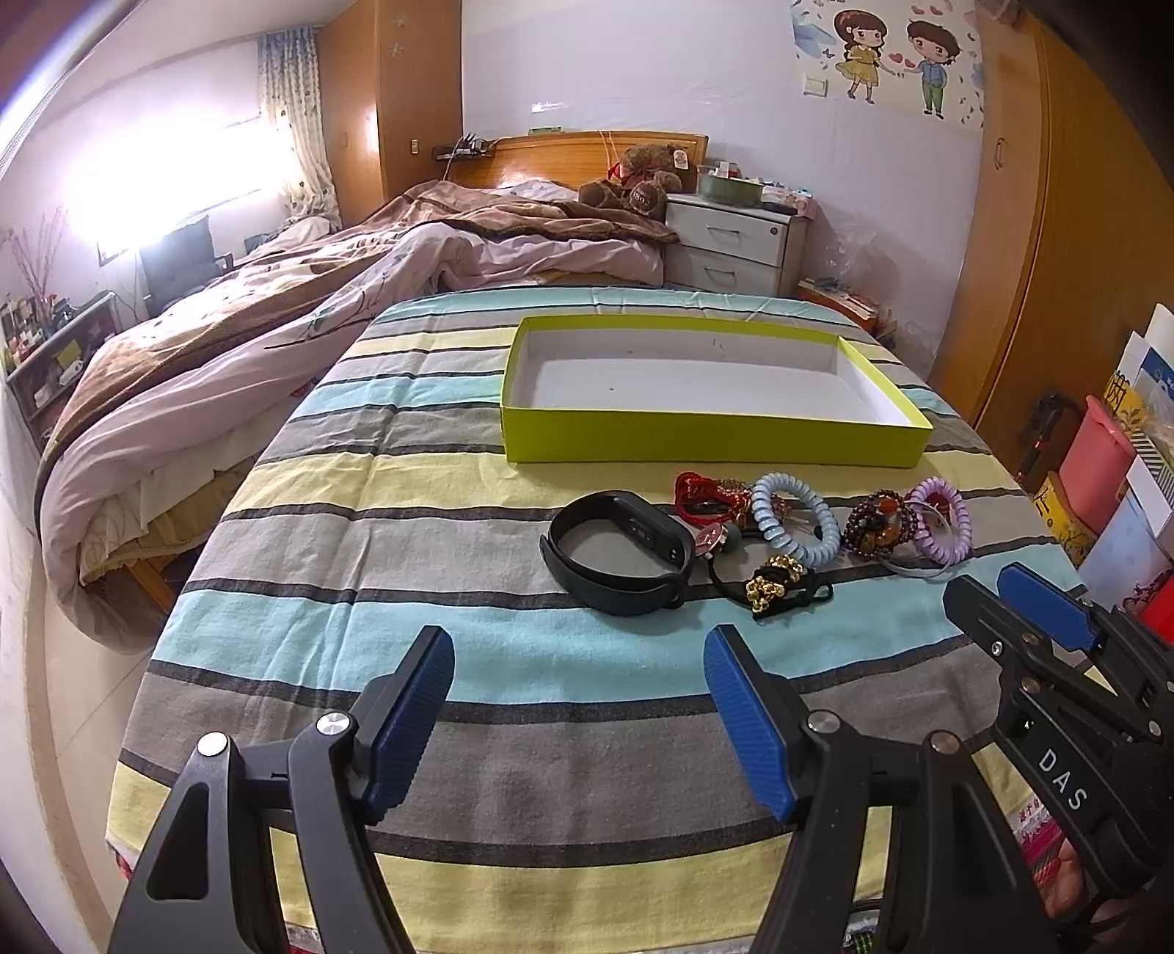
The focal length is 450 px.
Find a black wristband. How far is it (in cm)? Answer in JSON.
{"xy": [613, 594], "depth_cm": 17.1}
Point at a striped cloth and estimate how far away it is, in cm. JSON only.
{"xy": [580, 809], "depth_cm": 12.0}
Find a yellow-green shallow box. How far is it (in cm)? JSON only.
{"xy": [593, 385], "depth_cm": 30.7}
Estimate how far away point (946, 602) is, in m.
0.128
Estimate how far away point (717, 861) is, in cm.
10.6
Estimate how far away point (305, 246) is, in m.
1.534
